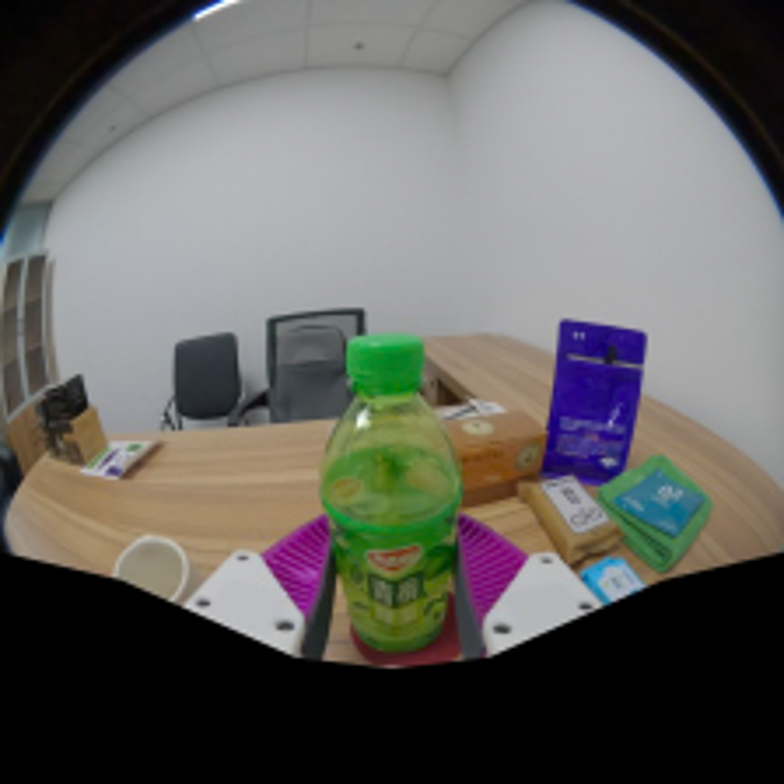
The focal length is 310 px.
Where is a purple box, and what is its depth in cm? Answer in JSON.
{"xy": [596, 397], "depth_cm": 30.0}
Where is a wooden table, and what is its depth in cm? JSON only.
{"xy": [246, 474], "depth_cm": 37.2}
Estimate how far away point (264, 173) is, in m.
1.199
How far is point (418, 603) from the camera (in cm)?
11.0
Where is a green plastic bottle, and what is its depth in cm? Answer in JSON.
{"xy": [393, 491], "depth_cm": 9.3}
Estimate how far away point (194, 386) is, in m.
1.225
